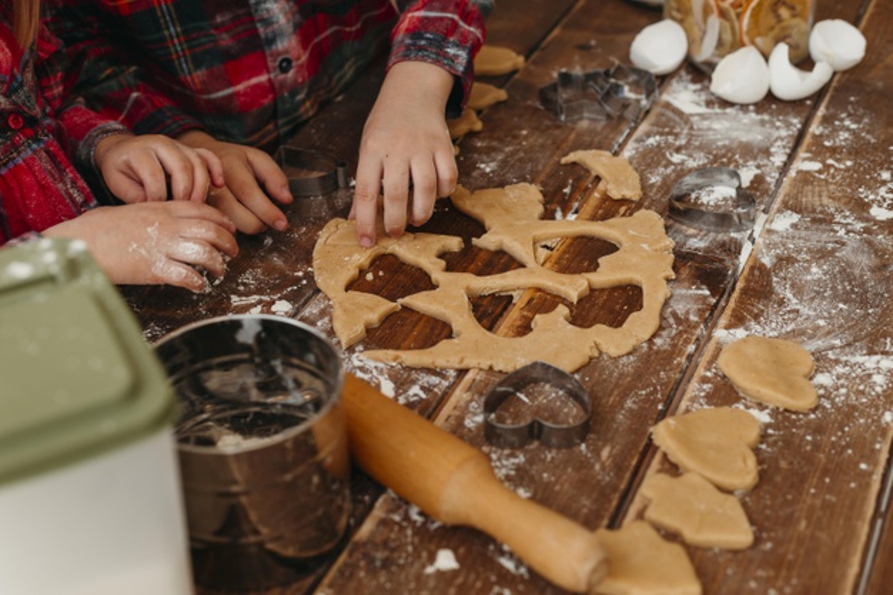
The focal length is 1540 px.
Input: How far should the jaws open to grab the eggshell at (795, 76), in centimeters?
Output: My estimate is 4.1cm.
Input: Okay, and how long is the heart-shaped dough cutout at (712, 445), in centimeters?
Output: I'd say 5.9cm.
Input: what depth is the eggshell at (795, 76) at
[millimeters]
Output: 1220mm.
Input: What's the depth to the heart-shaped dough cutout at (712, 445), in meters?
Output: The depth is 0.853m.
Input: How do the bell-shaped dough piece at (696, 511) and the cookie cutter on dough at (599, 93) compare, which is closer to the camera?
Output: Going with the bell-shaped dough piece.
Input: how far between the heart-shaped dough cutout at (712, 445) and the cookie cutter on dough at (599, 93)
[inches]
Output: Best guess: 17.5in.
